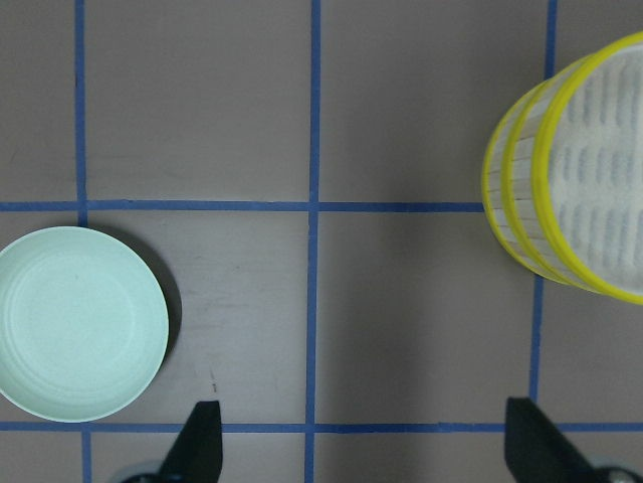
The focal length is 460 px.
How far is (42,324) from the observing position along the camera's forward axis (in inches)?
19.27

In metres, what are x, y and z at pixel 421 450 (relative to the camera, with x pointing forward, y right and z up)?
(0.506, 0.104, -0.228)

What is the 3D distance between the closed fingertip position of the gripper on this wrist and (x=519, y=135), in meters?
0.33

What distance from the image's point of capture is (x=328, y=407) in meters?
0.50

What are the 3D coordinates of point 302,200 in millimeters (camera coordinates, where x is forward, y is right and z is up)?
(489, -24, 42)

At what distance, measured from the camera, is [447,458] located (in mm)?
506

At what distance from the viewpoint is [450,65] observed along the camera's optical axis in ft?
1.58

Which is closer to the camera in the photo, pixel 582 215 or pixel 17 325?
pixel 582 215

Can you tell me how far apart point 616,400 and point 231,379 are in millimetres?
418

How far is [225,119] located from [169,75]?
7.2 cm

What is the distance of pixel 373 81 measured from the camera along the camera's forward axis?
482 millimetres

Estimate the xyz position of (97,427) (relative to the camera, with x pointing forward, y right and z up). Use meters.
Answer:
(0.501, -0.246, -0.201)

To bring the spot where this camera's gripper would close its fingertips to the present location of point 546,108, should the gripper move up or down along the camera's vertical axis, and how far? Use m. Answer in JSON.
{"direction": "up", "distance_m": 0.165}

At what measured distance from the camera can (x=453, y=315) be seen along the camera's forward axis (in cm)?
49.7

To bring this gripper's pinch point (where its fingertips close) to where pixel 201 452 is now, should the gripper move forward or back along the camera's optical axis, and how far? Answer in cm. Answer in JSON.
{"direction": "back", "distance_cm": 3.6}

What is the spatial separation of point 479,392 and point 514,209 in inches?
8.35

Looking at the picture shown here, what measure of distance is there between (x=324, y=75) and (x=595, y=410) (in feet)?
1.52

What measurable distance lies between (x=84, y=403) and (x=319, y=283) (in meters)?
0.28

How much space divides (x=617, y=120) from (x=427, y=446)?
1.220ft

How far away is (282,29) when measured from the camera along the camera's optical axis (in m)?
0.48

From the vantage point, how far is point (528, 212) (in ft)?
1.28

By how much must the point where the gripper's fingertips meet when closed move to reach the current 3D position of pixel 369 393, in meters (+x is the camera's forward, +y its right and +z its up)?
(0.341, 0.035, -0.107)

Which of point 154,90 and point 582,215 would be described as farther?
point 154,90

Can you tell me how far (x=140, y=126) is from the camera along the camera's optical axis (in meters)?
0.48

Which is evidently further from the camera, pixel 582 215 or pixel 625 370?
pixel 625 370
